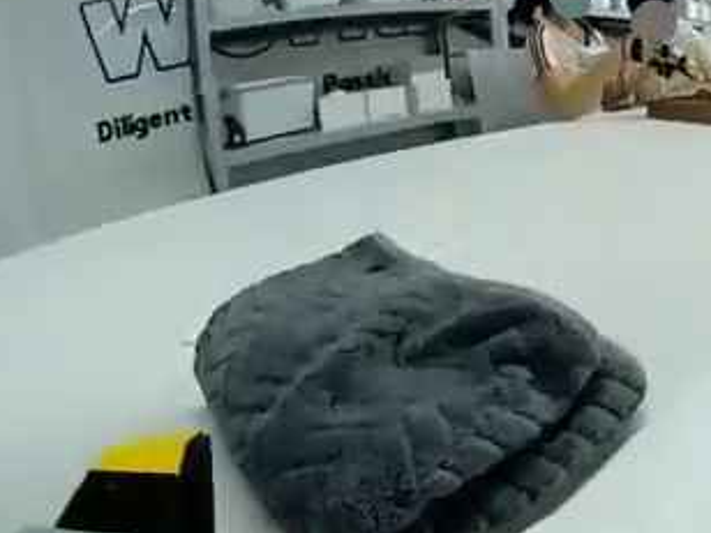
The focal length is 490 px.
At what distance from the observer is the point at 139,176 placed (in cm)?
240.9

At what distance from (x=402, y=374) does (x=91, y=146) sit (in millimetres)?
2573

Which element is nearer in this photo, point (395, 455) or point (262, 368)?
point (395, 455)

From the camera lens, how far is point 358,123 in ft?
7.709

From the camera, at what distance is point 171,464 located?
0.094 meters

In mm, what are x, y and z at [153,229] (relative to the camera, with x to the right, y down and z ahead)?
(-342, -53, 766)

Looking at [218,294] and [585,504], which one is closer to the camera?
[585,504]

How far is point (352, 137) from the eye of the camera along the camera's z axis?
228.7 centimetres

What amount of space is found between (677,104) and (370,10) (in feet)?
4.812

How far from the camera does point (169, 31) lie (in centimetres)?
225.4

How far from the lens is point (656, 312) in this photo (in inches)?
11.20

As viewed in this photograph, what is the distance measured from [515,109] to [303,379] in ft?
5.591

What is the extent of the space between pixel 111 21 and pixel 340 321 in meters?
2.604

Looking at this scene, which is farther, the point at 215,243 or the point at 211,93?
the point at 211,93

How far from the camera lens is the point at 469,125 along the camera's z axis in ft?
9.613

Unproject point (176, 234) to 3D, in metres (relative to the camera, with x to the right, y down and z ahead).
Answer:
(-0.277, -0.043, 0.713)

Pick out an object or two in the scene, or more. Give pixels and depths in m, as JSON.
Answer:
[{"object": "white worktop", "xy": [656, 224], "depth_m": 0.424}, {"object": "grey towel", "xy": [414, 409], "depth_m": 0.177}]

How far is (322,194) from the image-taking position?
78.1 centimetres
